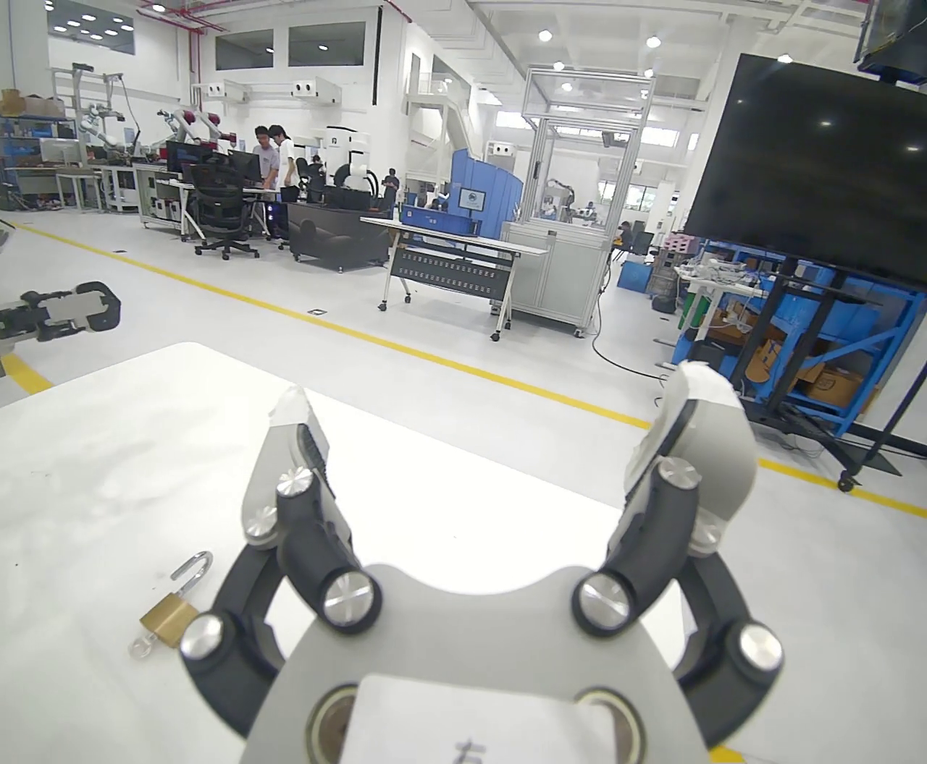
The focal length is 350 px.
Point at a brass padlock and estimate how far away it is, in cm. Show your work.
Position in the image: (169, 619)
Opposite edges: (142, 658), (210, 553)
Apparent span = √((210 - 142)² + (658 - 553)²) = 125 px
Real span ≈ 10.1 cm
Depth = focal length × real span / apparent span = 350 × 10.1 / 125 = 28.3 cm
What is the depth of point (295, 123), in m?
6.290
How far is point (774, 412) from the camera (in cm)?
195.9
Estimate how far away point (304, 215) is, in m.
4.338
